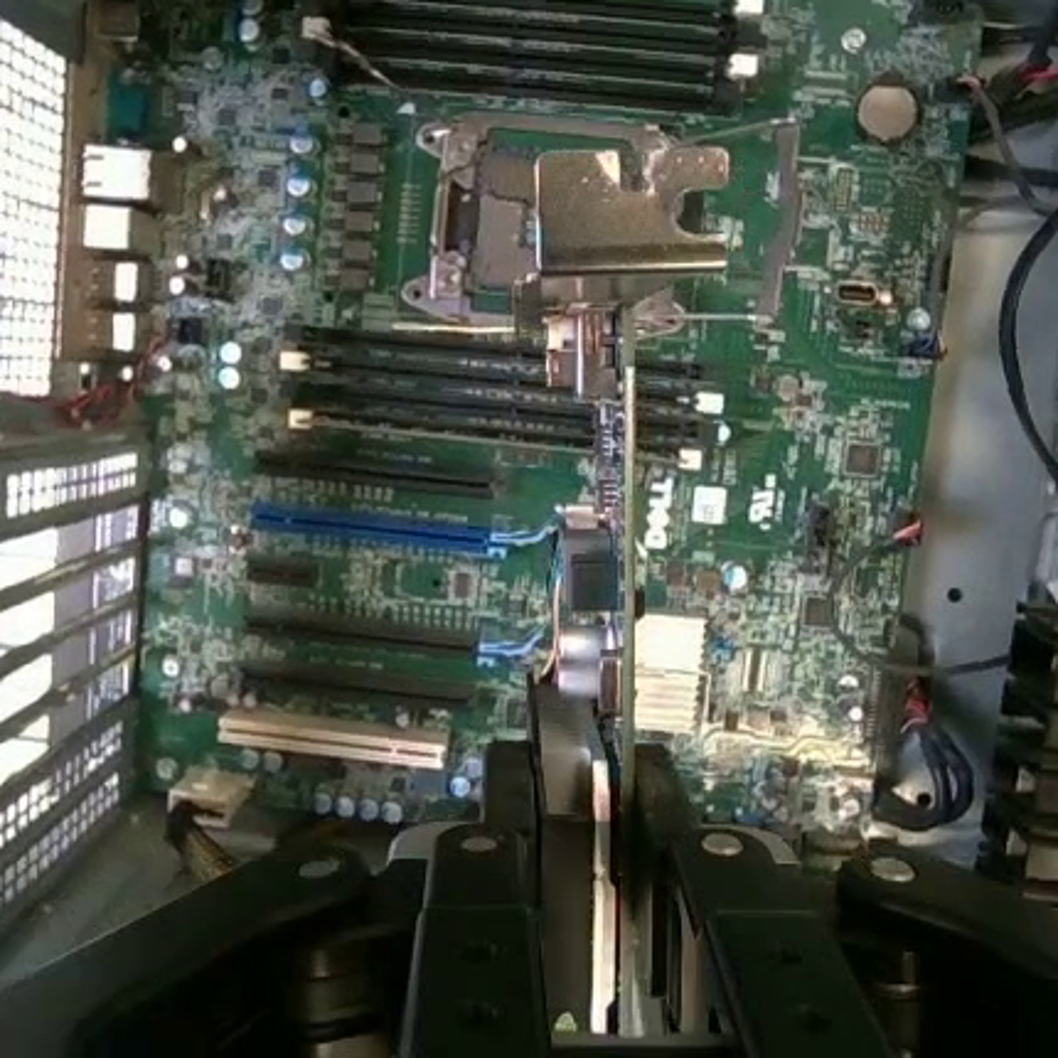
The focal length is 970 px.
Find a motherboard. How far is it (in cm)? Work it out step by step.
Pixel: (385, 136)
Edge pixels: (148, 369), (923, 431)
Size in pixels = sqrt((923 - 148)^2 + (431 - 369)^2) = 777 px
True size ≈ 28.5 cm
Distance from the camera = focal length * true size / size in pixels = 970 * 28.5 / 777 = 35.6 cm
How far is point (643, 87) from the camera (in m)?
0.340
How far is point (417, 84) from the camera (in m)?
0.345
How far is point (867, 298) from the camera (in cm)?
33.2
